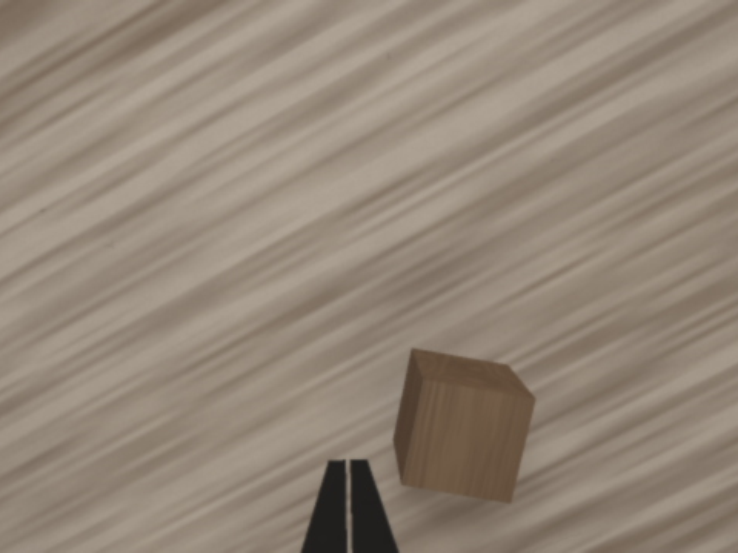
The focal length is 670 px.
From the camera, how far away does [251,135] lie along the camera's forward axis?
0.189 meters

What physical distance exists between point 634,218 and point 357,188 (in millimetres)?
81

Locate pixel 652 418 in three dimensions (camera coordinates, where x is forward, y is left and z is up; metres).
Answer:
(0.209, -0.086, -0.043)

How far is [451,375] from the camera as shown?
181 millimetres

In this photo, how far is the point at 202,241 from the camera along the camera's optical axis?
0.636 ft

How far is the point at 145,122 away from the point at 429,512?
14.6cm

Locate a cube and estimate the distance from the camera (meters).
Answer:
(462, 426), 0.175 meters

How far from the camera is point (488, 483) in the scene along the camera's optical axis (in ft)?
0.585

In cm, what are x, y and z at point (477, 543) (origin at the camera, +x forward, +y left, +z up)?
(21.4, -3.4, -8.4)

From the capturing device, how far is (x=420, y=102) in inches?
7.47

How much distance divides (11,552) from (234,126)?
0.151 meters

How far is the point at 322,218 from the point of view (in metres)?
0.194

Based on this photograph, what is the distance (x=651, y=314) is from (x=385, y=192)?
0.087 m

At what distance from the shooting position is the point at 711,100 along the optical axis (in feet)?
0.634

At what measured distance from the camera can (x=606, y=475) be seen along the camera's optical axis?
211 mm
